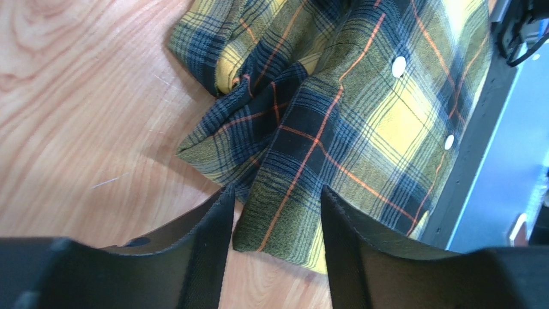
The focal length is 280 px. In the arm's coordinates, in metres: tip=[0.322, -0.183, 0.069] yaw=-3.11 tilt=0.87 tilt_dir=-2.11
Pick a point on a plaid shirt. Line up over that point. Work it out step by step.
Plaid shirt: at (315, 122)
Where the gripper would land: (276, 192)
Error right in the picture ~ 0.023 m
Error up in the picture ~ 0.037 m
Picture right, in the arm's axes = (cos(yaw), sin(yaw)) = (cos(-3.11), sin(-3.11)) = (-1.000, -0.032)
Picture up, in the arm's axes = (-sin(yaw), cos(yaw)) = (0.032, -1.000)
Move = error right * picture right + error up * picture up = 0.023 * (-1.000, -0.032) + 0.037 * (0.032, -1.000) = (-0.022, -0.038) m
Target = tip + move = (0.322, -0.183) + (-0.022, -0.038) = (0.300, -0.221) m
Distance to move = sqrt((-0.022)**2 + (-0.038)**2) = 0.044 m
Lined up already (within 0.02 m)? 0.044 >= 0.02, so no
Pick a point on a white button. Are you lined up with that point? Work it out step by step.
White button: at (399, 65)
Where the gripper would land: (276, 192)
Error right in the picture ~ 0.085 m
Error up in the picture ~ 0.072 m
Picture right, in the arm's axes = (cos(yaw), sin(yaw)) = (cos(-3.11), sin(-3.11)) = (-1.000, -0.032)
Picture up, in the arm's axes = (-sin(yaw), cos(yaw)) = (0.032, -1.000)
Move = error right * picture right + error up * picture up = 0.085 * (-1.000, -0.032) + 0.072 * (0.032, -1.000) = (-0.083, -0.075) m
Target = tip + move = (0.322, -0.183) + (-0.083, -0.075) = (0.239, -0.258) m
Distance to move = sqrt((-0.083)**2 + (-0.075)**2) = 0.112 m
Lined up (within 0.02 m)? 0.112 >= 0.02, so no
